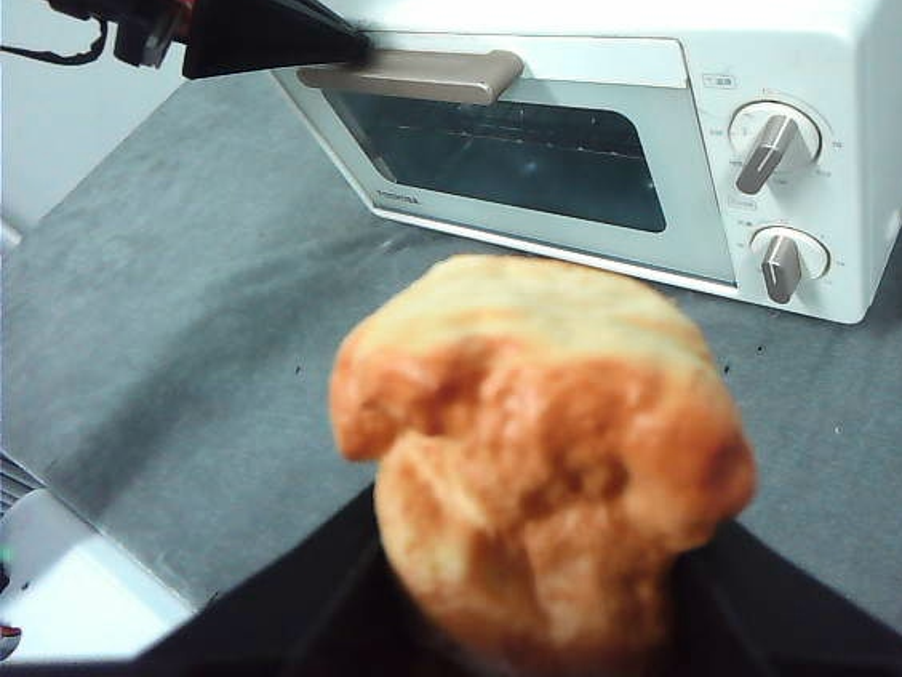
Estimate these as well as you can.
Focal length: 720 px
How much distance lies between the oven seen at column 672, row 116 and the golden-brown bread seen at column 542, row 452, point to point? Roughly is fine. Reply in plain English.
About 26 centimetres, straight-line.
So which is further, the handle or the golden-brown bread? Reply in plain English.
The handle is further.
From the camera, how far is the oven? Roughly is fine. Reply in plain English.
Close to 31 centimetres.
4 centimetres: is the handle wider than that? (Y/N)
N.
